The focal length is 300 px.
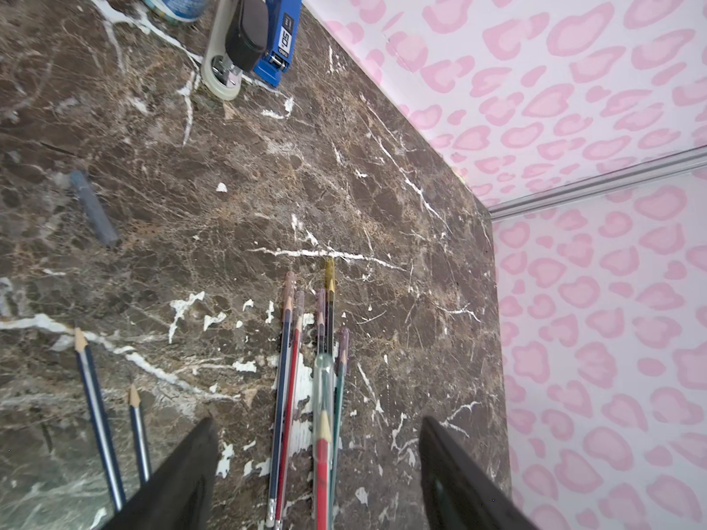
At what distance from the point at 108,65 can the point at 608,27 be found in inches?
24.86

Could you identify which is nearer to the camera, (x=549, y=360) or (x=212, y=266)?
(x=212, y=266)

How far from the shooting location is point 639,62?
1.710 feet

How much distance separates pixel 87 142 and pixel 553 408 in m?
0.920

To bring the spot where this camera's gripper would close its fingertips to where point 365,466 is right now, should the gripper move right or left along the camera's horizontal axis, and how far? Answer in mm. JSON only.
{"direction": "right", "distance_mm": 23}

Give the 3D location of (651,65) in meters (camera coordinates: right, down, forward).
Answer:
(0.459, -0.292, 0.526)

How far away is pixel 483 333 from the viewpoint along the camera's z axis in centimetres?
69.4

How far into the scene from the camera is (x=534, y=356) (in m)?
0.780

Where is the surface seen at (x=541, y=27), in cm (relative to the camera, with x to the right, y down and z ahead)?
(26.7, -32.4, 46.8)

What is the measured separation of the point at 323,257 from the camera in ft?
1.131

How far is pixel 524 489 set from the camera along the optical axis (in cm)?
72.7

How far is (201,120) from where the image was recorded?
251mm

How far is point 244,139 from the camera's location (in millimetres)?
284

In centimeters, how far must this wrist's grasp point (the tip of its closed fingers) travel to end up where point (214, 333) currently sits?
17.3

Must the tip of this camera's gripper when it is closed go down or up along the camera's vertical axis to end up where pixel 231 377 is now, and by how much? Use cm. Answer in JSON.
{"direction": "down", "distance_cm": 3.8}

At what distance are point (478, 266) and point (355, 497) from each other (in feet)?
1.811

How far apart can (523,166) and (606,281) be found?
0.299 meters

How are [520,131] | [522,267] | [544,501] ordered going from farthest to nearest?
[522,267], [544,501], [520,131]

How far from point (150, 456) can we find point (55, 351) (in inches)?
3.49

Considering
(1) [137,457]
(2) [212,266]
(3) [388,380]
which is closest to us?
(1) [137,457]

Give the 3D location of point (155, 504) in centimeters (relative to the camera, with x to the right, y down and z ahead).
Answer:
(-4.1, 4.6, 5.6)

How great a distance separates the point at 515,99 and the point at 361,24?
310 mm

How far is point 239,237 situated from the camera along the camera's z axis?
0.866 ft

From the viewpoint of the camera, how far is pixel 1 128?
0.494ft

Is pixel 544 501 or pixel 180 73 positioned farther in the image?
pixel 544 501

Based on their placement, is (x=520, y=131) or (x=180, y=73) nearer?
(x=180, y=73)

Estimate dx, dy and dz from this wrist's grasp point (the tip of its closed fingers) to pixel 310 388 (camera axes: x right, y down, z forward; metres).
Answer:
(-0.034, 0.069, 0.208)
